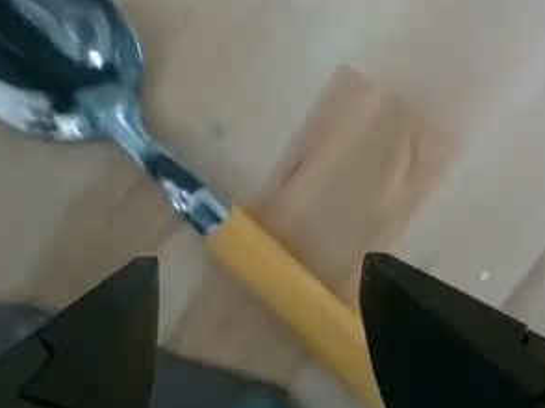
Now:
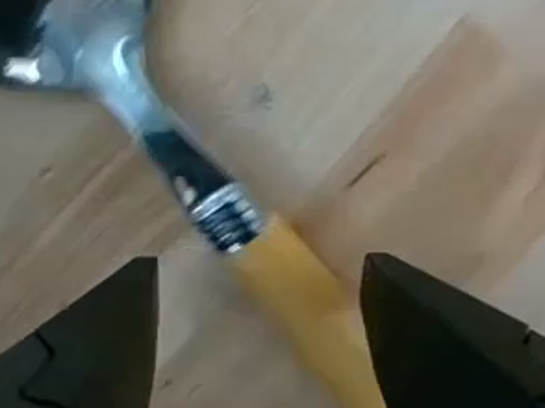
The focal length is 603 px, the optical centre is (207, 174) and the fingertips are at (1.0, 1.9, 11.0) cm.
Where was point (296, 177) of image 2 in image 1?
[247, 180]
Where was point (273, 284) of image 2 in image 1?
[239, 256]
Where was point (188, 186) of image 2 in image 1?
[176, 192]
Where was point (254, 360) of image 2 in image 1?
[235, 310]
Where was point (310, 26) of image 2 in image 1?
[244, 81]
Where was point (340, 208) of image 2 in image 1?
[280, 199]
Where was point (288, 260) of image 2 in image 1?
[248, 233]
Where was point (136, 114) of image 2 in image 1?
[137, 149]
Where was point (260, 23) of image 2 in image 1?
[211, 84]
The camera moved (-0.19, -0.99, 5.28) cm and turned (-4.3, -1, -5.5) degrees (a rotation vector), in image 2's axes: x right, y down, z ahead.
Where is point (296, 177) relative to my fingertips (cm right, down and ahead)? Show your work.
Same point in image 1: (247, 180)
Lens distortion: small
With the camera's turn undone = (247, 180) rotated by (4.3, 1, 5.5) degrees = (259, 139)
Parallax in y = 139 - 177 = -38 px
Pixels from centre = 139 - 174 = -35 px
Depth = (focal length * move down - pixels from centre * move ahead) / parallax = (603 * (-0.99) - (-35) * 5.28) / (-38) = (-596.97 - (-184.8)) / (-38) = -412.17 / (-38) = 10.8 cm
Right of the camera = (x - centre x) * depth / focal length = (296 - 207) * 10.8 / 603 = 1.6 cm
Down from the camera = (y - centre y) * depth / focal length = (177 - 174) * 10.8 / 603 = 0.1 cm
Offset = (right, down, depth) - fingertips = (1.6, 0.1, 10.8) - (1.0, 1.9, 11.0) = (0.6, -1.8, -0.2) cm
If I closed now, would that point be between the fingertips? maybe
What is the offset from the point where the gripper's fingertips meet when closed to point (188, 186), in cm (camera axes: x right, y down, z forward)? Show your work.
Same point in image 1: (176, 192)
Lens distortion: small
With the camera's turn undone = (176, 192) rotated by (4.3, 1, 5.5) degrees = (187, 144)
Parallax in y = 144 - 186 = -42 px
Pixels from centre = 144 - 174 = -30 px
Depth = (focal length * move down - pixels from centre * move ahead) / parallax = (603 * (-0.99) - (-30) * 5.28) / (-42) = (-596.97 - (-158.4)) / (-42) = -438.57 / (-42) = 10.4 cm
Right of the camera = (x - centre x) * depth / focal length = (188 - 207) * 10.4 / 603 = -0.3 cm
Down from the camera = (y - centre y) * depth / focal length = (186 - 174) * 10.4 / 603 = 0.2 cm
Offset = (right, down, depth) - fingertips = (-0.3, 0.2, 10.4) - (1.0, 1.9, 11.0) = (-1.3, -1.7, -0.6) cm
If I closed now, would that point be between the fingertips? maybe
